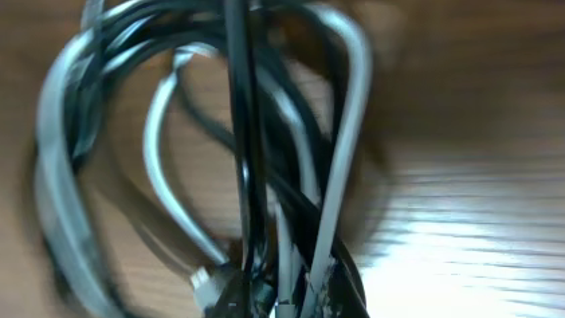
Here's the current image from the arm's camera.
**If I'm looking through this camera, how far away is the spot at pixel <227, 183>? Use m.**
Around 0.148 m

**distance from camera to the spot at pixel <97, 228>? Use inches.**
Around 7.0 in

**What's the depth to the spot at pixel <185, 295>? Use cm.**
Around 16.8 cm

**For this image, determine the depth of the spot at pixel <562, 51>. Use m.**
Around 0.103 m

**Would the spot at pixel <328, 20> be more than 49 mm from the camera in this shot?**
Yep

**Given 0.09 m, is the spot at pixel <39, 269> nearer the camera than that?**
Nope

